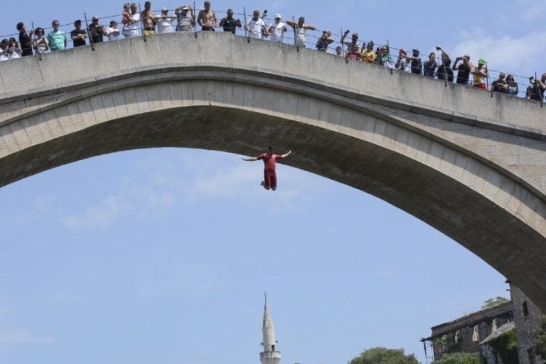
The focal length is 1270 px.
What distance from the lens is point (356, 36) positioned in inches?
1150

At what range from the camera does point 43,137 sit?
25.4 m

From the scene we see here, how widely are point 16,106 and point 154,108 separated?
293 cm

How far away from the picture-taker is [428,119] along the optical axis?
28.4 meters

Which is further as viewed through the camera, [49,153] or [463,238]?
[463,238]

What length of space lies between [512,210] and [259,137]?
19.5ft

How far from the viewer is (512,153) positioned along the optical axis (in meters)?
28.7

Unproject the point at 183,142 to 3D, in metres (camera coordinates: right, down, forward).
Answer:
(-2.05, -0.90, 29.02)

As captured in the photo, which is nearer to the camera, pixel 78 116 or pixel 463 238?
pixel 78 116

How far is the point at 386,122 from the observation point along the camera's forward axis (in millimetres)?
28219

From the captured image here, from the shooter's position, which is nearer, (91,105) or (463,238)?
(91,105)

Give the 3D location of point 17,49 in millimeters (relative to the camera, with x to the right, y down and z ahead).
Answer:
(-5245, -2723, 26078)

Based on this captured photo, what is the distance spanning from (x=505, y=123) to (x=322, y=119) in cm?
428

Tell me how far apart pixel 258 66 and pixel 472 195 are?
5787 millimetres

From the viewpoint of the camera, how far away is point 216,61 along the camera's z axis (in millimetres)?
27062

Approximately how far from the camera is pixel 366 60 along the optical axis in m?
29.2

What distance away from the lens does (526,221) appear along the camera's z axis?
28844 millimetres

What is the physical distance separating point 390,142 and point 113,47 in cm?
645

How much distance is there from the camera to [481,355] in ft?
253

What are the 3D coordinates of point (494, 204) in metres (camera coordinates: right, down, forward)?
(5.01, 0.52, 28.75)

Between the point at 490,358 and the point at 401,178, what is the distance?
1920 inches
